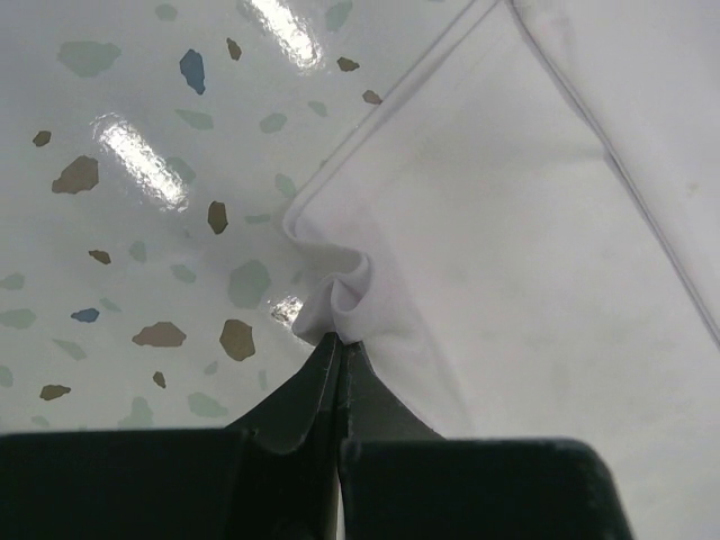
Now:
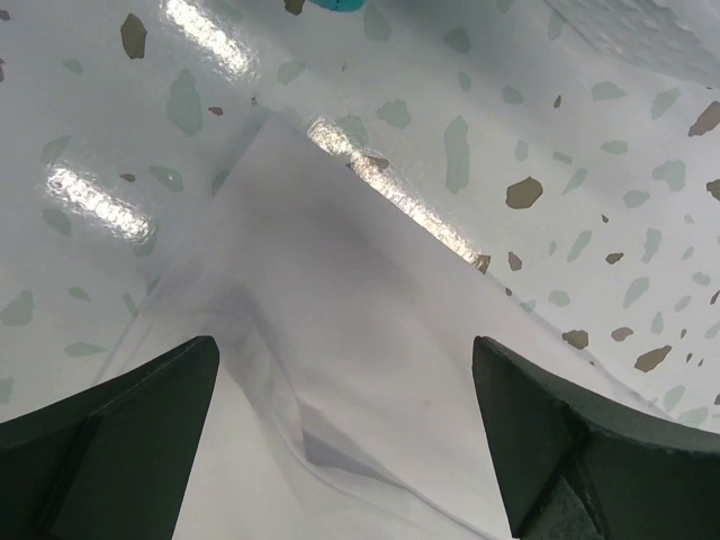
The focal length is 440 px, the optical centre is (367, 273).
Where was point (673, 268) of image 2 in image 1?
out of view
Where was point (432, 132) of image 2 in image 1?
out of view
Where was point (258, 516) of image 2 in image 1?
[503, 265]
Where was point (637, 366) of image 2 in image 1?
out of view
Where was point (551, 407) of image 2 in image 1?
on the gripper
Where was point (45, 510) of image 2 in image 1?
on the gripper
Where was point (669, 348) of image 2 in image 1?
out of view
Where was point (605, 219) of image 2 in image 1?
out of view
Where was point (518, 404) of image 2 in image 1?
on the gripper
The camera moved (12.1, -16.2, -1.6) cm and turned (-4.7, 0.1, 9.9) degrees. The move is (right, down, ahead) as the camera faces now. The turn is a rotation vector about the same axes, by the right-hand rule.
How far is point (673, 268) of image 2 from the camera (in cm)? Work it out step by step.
Match in image 1: out of view, so can't triangulate
Estimated depth ≈ 23.7 cm
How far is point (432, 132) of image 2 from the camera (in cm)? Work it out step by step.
Match in image 1: out of view, so can't triangulate
Estimated depth ≈ 18.5 cm
